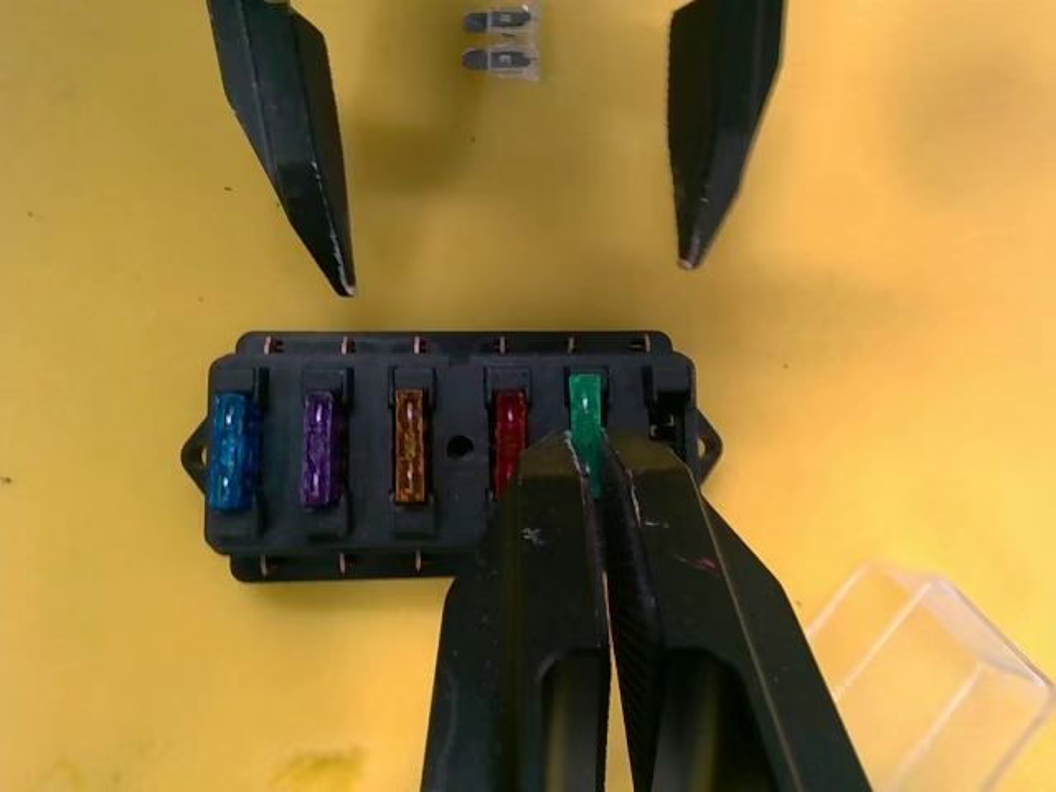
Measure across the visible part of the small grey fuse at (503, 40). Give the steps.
Real span ≈ 1.7 cm
Edge pixels: (467, 40), (538, 40)
Span in the image = 538 - 467 = 71 px
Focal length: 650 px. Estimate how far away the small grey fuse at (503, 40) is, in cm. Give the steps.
Depth = focal length × real span / span in the image = 650 × 1.7 / 71 = 15.6 cm
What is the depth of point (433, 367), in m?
0.124
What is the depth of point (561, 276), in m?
0.150
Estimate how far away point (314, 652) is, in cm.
13.5
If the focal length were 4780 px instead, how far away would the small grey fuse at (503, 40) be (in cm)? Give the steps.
Depth = focal length × real span / span in the image = 4780 × 1.7 / 71 = 114.5 cm
